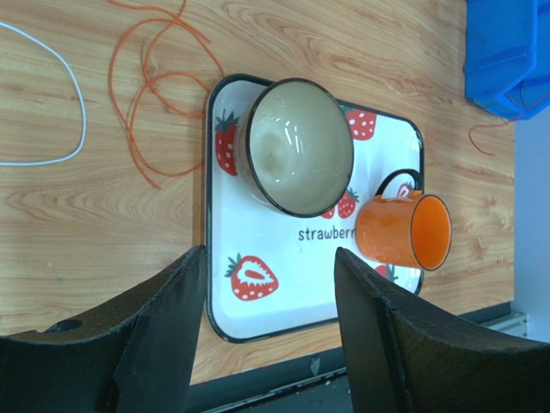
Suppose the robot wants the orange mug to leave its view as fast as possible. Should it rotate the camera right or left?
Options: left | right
left

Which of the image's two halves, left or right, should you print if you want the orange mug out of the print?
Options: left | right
left

